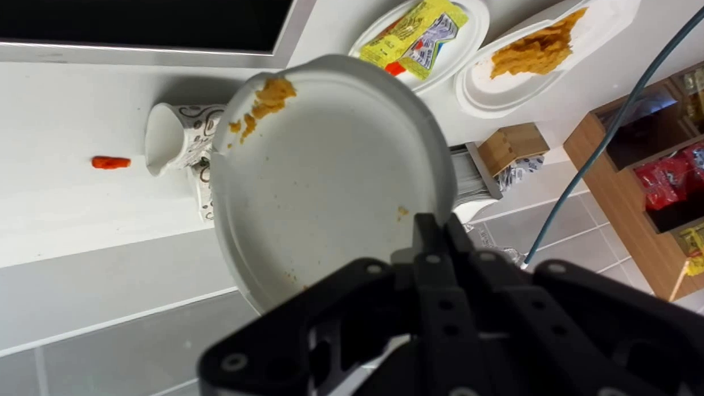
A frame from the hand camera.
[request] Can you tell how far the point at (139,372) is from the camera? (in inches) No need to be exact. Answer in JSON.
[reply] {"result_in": 20}
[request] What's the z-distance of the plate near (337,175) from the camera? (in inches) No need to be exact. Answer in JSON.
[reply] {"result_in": 8}
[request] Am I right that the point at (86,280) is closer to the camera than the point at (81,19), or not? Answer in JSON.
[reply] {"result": false}
